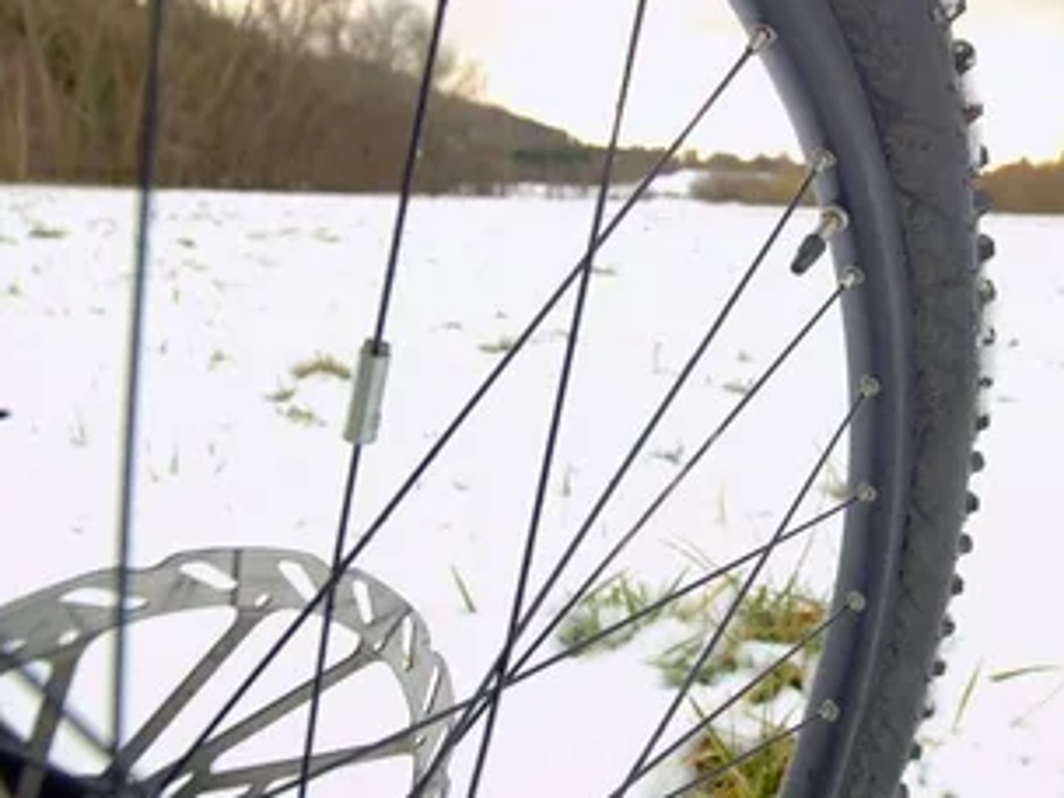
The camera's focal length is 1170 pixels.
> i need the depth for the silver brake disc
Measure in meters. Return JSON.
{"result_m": 0.318}
